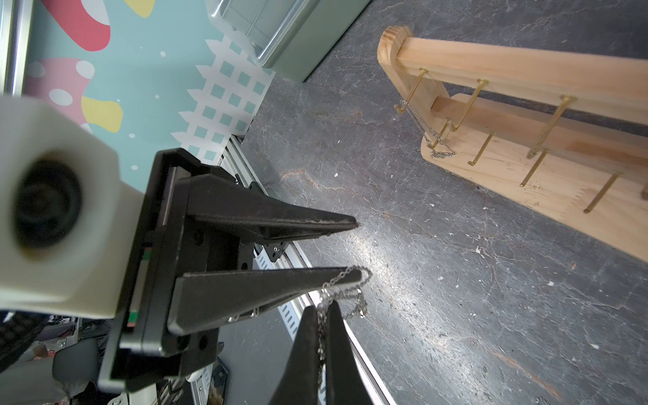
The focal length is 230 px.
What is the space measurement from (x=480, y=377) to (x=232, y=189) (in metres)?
0.328

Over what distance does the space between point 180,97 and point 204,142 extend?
5.20 inches

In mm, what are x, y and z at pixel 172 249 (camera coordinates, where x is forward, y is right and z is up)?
(98, -63, -22)

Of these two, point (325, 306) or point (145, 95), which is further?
point (145, 95)

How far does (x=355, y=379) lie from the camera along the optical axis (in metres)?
0.063

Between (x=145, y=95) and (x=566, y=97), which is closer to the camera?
(x=566, y=97)

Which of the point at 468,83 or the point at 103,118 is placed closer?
the point at 468,83

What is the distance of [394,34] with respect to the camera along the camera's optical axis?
0.535 ft

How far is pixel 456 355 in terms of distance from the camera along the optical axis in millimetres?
270

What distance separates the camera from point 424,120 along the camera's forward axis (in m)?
0.243

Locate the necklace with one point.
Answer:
(345, 296)

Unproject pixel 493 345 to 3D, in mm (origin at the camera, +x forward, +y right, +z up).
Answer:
(251, 194, -155)

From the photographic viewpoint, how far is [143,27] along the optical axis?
464 millimetres

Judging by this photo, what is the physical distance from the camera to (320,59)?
47.6 centimetres

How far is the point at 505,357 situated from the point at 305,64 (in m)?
0.527

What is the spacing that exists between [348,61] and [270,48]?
147 mm

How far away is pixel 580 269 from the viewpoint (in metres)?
0.218

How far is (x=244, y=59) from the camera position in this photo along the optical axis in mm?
599
